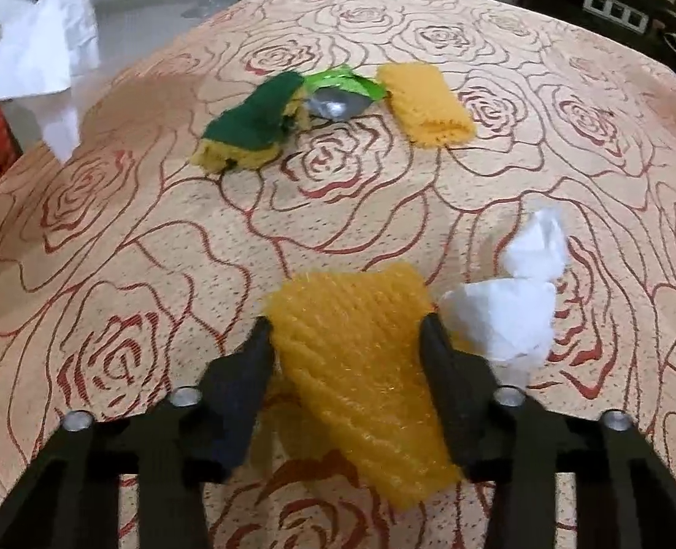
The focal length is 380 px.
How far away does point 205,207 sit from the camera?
0.175 metres

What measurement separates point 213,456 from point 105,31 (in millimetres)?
2384

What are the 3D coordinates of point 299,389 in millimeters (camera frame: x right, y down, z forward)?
(-12, 36, 114)

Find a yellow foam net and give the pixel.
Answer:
(364, 359)

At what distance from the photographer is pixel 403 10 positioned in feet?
1.170

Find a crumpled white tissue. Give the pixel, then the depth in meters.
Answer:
(511, 297), 0.115 meters

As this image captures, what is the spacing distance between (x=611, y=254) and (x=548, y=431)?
0.142 metres

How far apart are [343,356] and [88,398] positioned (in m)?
0.101

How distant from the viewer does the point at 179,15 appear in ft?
4.947

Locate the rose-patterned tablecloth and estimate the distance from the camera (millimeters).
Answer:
(155, 224), 168 millimeters

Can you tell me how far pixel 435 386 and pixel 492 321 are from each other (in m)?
0.032

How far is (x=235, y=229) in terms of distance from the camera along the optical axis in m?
0.167

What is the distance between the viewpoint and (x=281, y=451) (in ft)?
0.373

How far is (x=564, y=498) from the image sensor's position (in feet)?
0.325

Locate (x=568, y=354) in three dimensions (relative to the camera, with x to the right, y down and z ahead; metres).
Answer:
(0.093, 0.035, 0.131)

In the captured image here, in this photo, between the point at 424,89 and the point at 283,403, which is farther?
the point at 424,89

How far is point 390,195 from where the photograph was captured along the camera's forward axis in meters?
0.180

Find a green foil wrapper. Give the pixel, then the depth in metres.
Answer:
(342,95), 0.202 metres

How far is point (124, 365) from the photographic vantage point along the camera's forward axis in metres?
0.128

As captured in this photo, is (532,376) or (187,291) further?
(187,291)

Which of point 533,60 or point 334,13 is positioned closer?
point 533,60
